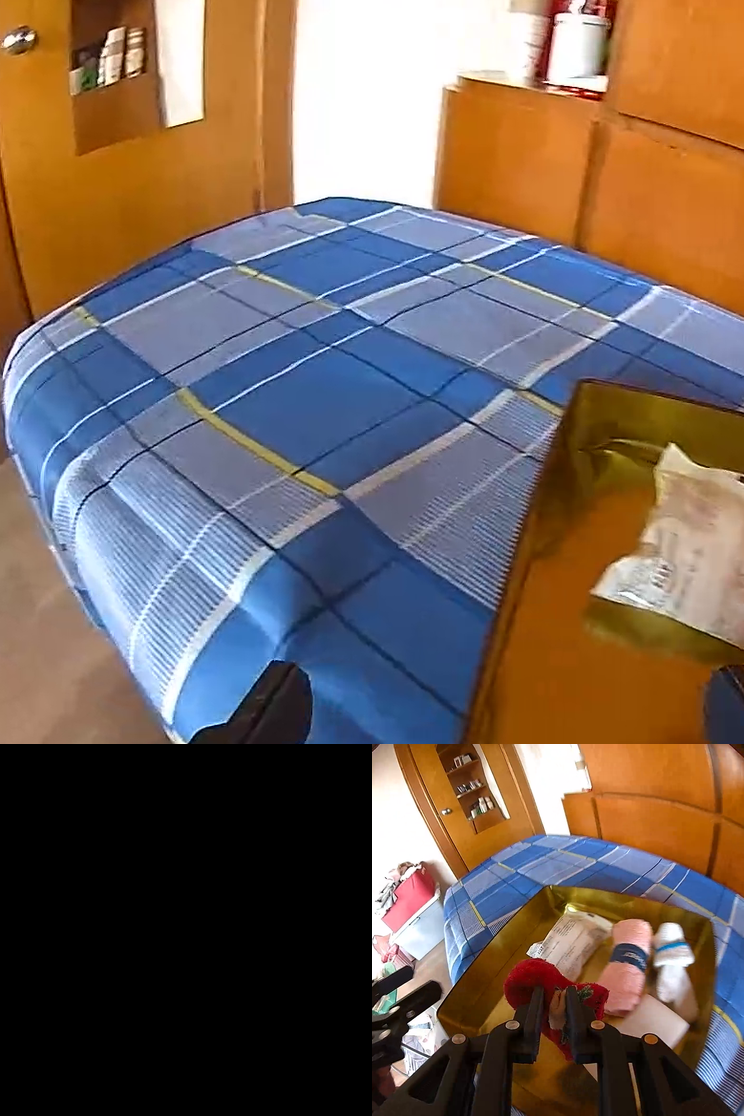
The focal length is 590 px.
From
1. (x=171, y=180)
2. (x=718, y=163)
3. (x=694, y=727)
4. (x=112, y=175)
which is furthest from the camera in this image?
(x=171, y=180)

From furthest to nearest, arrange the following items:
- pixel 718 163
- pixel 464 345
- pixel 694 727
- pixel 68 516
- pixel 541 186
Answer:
pixel 541 186, pixel 718 163, pixel 464 345, pixel 68 516, pixel 694 727

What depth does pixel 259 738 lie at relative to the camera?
0.271ft

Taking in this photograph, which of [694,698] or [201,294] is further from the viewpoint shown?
[201,294]

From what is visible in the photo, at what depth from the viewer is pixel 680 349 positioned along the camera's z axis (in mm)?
438

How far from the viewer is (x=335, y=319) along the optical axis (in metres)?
0.48

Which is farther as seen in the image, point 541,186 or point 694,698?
point 541,186

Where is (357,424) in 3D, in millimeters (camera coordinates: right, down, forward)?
(-9, 31, 357)

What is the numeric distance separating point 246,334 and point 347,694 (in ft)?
1.03

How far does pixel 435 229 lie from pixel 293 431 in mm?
396

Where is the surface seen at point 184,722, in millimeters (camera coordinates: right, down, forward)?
(-95, 151, 226)

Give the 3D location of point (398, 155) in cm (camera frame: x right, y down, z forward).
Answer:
(4.4, -58.8, 151.6)

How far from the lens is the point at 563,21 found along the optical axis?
0.75 meters

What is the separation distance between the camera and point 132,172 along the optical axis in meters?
1.47

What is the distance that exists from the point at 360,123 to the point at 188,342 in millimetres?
1307

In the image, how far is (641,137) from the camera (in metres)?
0.55

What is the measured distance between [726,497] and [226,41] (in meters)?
1.74

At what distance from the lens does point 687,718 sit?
7.16 inches

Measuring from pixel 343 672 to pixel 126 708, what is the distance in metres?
0.72

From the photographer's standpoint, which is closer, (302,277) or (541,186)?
(302,277)

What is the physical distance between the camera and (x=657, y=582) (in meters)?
0.21

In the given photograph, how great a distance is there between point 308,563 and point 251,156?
1697 millimetres

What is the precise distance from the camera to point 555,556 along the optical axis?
264mm
